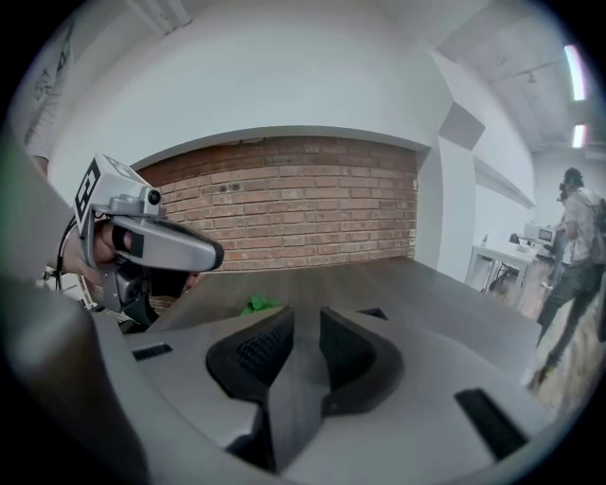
(1) So how far away from us is the point at (301,205) in this picture?
Solution: approx. 70.6 cm
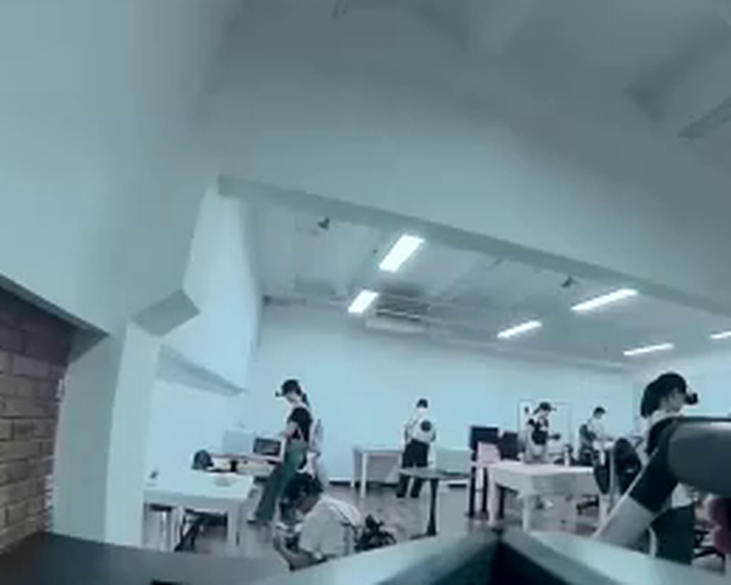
(2) So how far away from us is the point at (378,485) in this picture?
Solution: approx. 486.4 cm
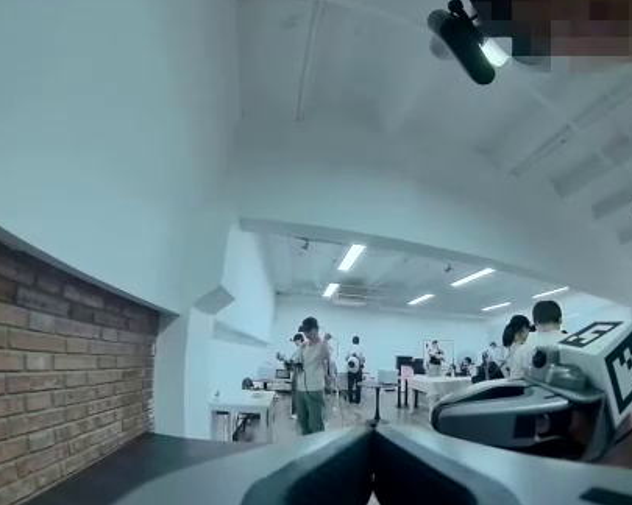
(3) So how far away from us is the point at (258,102) in this picture?
Solution: approx. 195.5 cm
